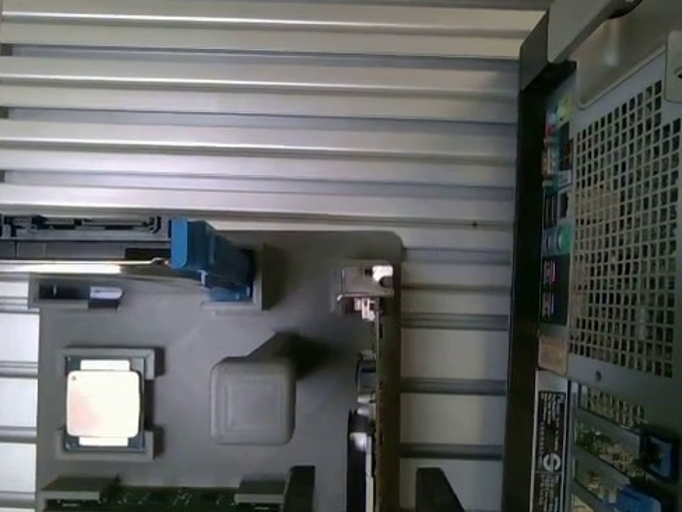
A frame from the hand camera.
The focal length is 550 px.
Prompt: Tell me which of the spot at (123,53) and the gpu located at (365,409) sits nearer to the lens.
Response: the gpu located at (365,409)

Prompt: what is distance of the spot at (593,417) to the camera
(in cm) A rough figure will do. Spell it out.
Response: twenty-eight centimetres

Prompt: At what distance from the camera does the spot at (513,56) appear? (in cm) A rough figure will do. Spell it out.
Response: thirty-five centimetres

